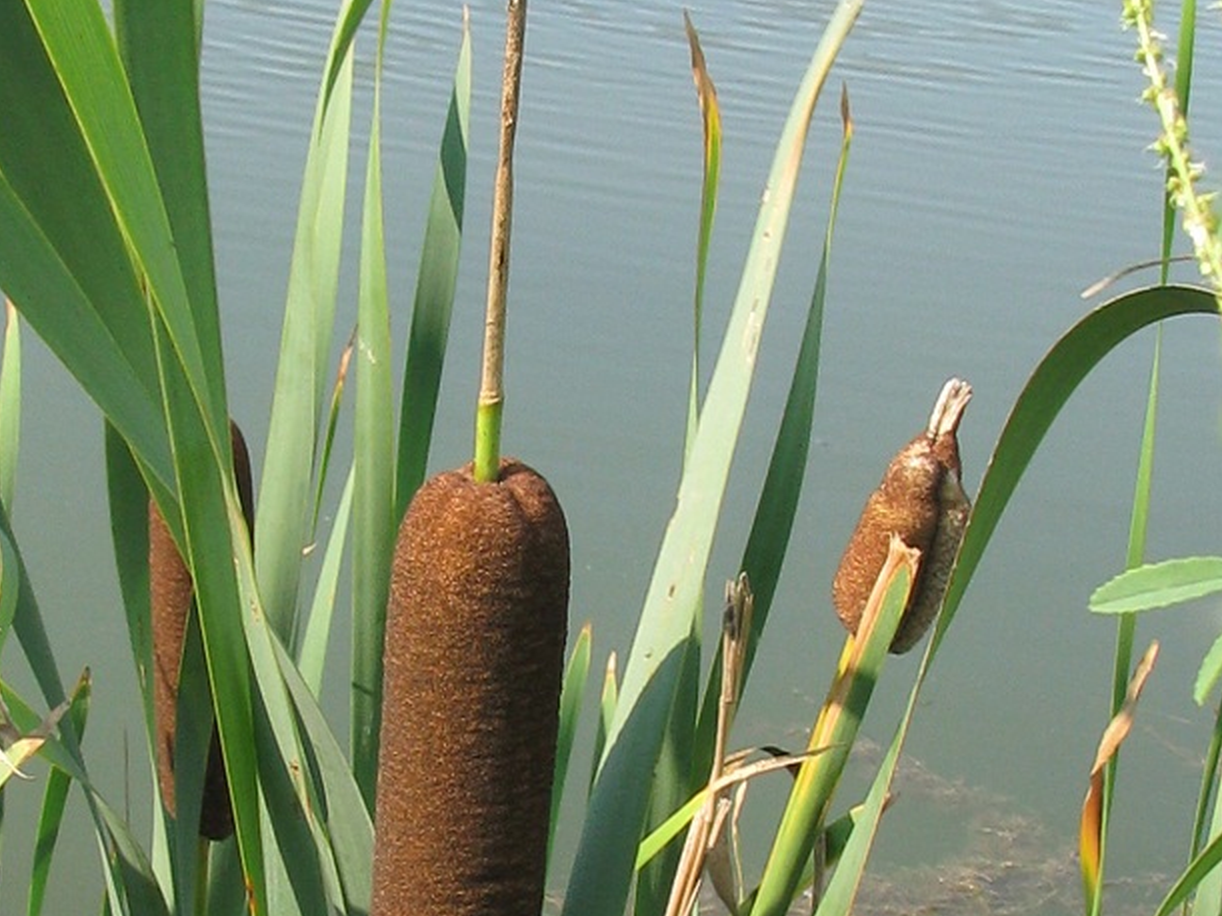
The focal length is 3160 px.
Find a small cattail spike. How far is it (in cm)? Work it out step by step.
Pixel: (913, 521)
Opposite edges: (891, 649), (961, 381)
Size in pixels = √((961 − 891)² + (649 − 381)²) = 277 px
Actual size ≈ 6.6 cm
Distance = focal length × actual size ÷ size in pixels = 3160 × 6.6 ÷ 277 = 75.3 cm
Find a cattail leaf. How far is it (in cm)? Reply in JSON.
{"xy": [309, 327], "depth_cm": 76.3}
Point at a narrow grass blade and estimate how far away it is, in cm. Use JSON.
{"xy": [375, 445], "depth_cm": 78.8}
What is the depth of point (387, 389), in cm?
78.6
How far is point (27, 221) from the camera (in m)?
0.60
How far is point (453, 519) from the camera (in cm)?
61.9
